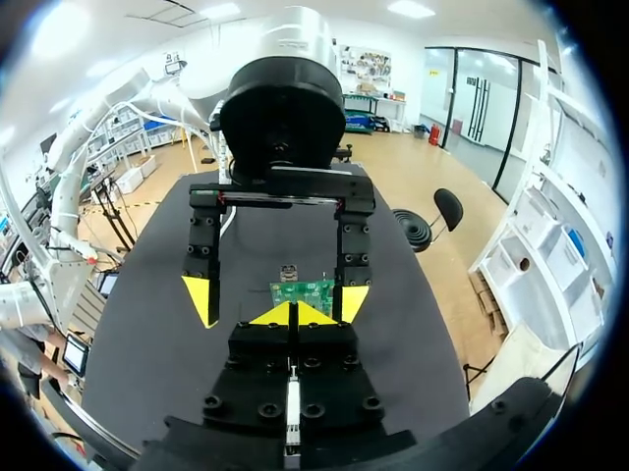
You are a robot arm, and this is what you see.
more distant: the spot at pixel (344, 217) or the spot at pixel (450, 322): the spot at pixel (450, 322)
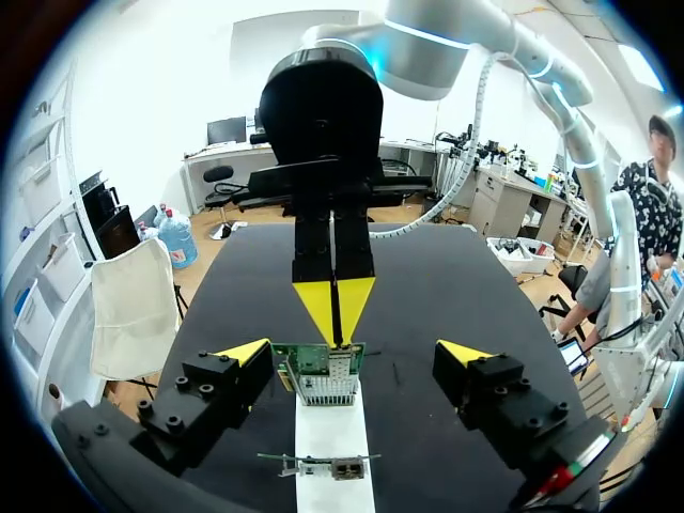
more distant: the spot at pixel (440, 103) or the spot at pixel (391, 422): the spot at pixel (440, 103)
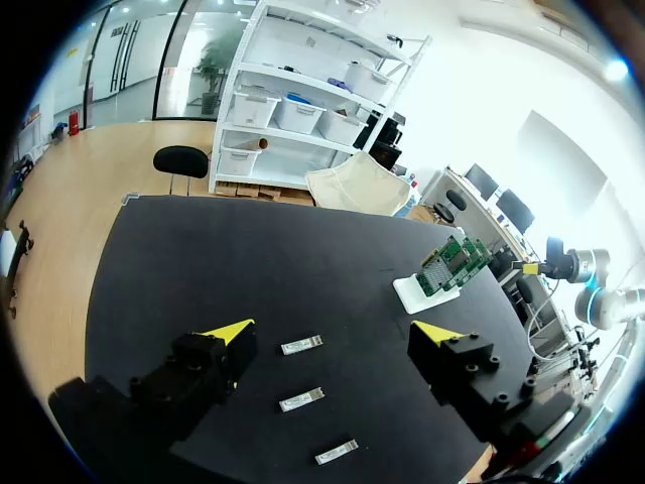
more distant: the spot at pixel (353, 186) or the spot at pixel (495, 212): the spot at pixel (495, 212)
